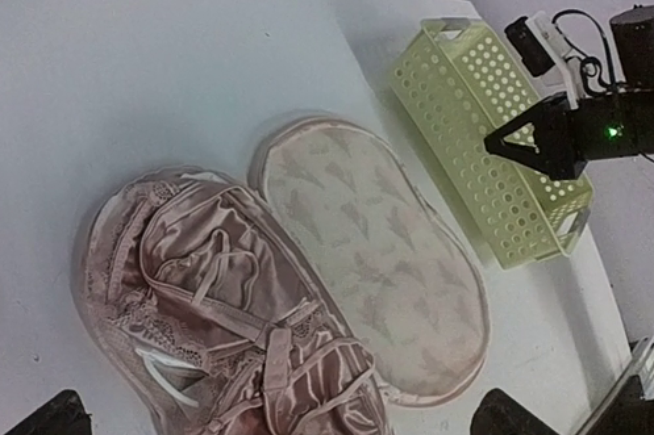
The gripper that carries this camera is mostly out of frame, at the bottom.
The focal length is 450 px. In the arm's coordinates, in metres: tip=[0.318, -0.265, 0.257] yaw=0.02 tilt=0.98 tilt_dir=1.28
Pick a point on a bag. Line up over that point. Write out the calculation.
Bag: at (201, 301)
Going straight down, the gripper lands at: (144, 402)
Offset right in the image ≈ 0.028 m
Offset up in the image ≈ 0.072 m
Image right, in the arm's axes = (cos(yaw), sin(yaw)) = (cos(0.02), sin(0.02)) = (1.000, 0.020)
Image up, in the arm's axes = (-sin(yaw), cos(yaw)) = (-0.020, 1.000)
Move = offset right × image right + offset up × image up = 0.028 × (1.000, 0.020) + 0.072 × (-0.020, 1.000) = (0.027, 0.073) m
New position = tip + move = (0.318, -0.265) + (0.027, 0.073) = (0.345, -0.192) m
Distance to move = √(0.027² + 0.073²) = 0.078 m
Lined up already (within 0.02 m)? 0.078 ≥ 0.02, so no
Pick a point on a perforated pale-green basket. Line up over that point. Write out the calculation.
Perforated pale-green basket: at (457, 80)
Going straight down, the gripper lands at: (144, 402)
Offset right in the image ≈ 0.265 m
Offset up in the image ≈ 0.311 m
Image right, in the arm's axes = (cos(yaw), sin(yaw)) = (cos(0.02), sin(0.02)) = (1.000, 0.020)
Image up, in the arm's axes = (-sin(yaw), cos(yaw)) = (-0.020, 1.000)
Move = offset right × image right + offset up × image up = 0.265 × (1.000, 0.020) + 0.311 × (-0.020, 1.000) = (0.259, 0.316) m
New position = tip + move = (0.318, -0.265) + (0.259, 0.316) = (0.577, 0.051) m
Distance to move = √(0.259² + 0.316²) = 0.409 m
Lined up already (within 0.02 m)? 0.409 ≥ 0.02, so no
